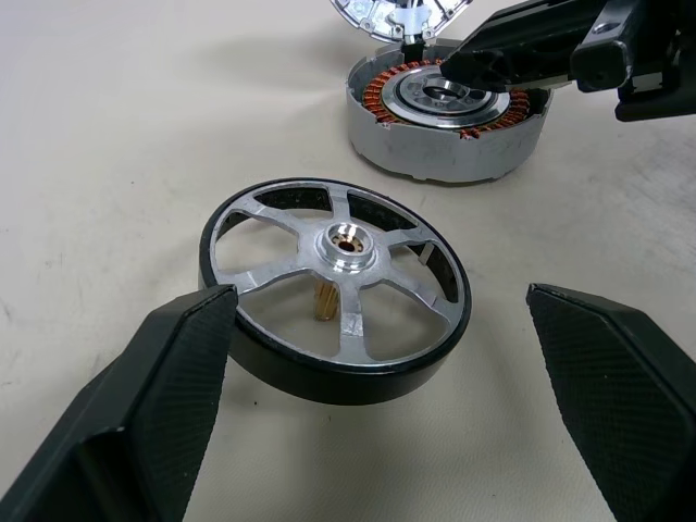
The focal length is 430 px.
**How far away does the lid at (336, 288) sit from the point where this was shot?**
The lid at (336, 288) sits about 11.4 cm away.

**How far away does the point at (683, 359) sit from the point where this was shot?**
The point at (683, 359) sits about 6.4 cm away.

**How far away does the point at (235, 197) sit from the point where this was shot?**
The point at (235, 197) sits about 12.9 cm away.

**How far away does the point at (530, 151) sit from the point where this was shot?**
The point at (530, 151) sits about 18.8 cm away.

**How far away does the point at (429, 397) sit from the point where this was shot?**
The point at (429, 397) sits about 11.6 cm away.

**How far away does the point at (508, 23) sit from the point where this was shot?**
The point at (508, 23) sits about 16.3 cm away.

